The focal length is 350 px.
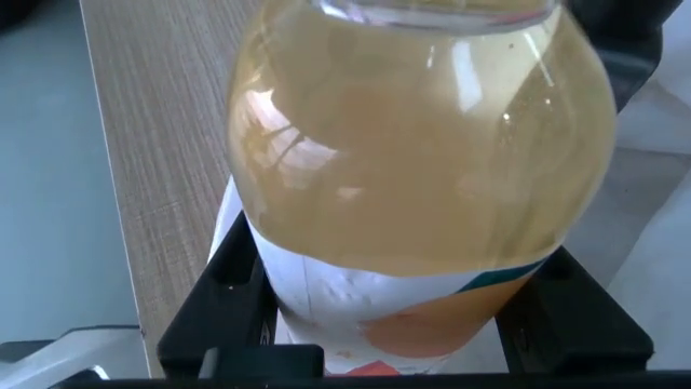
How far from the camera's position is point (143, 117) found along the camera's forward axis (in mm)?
240

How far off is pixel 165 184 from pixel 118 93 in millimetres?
91

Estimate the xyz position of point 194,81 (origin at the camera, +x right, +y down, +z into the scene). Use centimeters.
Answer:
(-11.0, -8.1, 25.8)

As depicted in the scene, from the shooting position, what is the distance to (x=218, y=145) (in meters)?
0.230

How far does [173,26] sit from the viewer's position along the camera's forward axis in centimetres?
28.8

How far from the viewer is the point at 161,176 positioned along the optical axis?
0.712ft

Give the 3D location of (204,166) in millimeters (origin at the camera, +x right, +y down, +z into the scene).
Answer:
(-88, -16, 222)

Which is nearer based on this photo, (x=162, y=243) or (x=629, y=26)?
(x=629, y=26)

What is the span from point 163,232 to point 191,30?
178mm

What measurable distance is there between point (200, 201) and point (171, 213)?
0.057 feet

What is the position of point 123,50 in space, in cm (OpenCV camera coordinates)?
(-17.2, -11.0, 27.2)

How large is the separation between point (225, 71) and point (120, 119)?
79 mm

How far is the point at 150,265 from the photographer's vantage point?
19.0 cm

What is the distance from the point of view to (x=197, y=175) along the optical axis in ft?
0.717

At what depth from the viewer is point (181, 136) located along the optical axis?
0.764ft

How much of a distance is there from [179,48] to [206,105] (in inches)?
2.68

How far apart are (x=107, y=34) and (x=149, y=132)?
11.6 centimetres

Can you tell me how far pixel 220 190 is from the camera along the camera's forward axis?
214 mm

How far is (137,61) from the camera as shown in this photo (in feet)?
0.875
